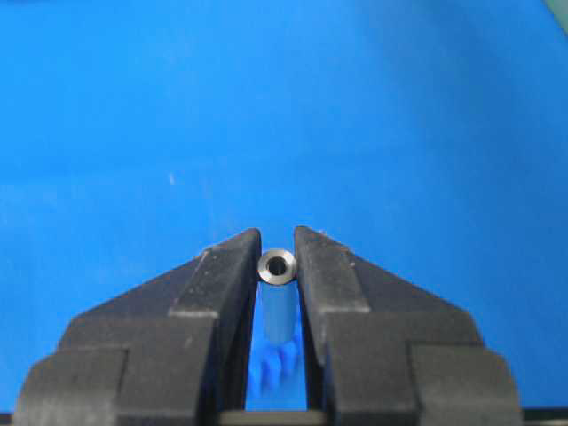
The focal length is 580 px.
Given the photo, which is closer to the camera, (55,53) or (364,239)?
(364,239)

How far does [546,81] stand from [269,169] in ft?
0.639

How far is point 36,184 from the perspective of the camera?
1.046 ft

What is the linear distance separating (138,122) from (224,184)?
0.071 metres

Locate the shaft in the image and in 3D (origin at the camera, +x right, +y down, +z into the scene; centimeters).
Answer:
[276, 264], at (-0.1, 1.2, 15.7)

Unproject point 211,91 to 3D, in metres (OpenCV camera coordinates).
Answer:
(-0.043, -0.081, 0.362)

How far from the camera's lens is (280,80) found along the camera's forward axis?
0.369m

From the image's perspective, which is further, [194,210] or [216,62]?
[216,62]

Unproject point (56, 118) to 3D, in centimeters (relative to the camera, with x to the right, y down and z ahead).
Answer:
(-13.5, -6.2, 34.7)

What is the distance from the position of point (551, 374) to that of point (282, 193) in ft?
0.524

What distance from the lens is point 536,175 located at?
0.329m

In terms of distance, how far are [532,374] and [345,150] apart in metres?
0.155

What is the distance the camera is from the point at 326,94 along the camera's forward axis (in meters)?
0.363

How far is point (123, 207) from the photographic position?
1.021 ft

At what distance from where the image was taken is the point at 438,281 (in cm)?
29.0

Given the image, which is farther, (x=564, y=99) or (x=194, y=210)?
(x=564, y=99)

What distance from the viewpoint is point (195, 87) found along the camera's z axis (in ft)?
1.194

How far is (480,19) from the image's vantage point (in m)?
0.409
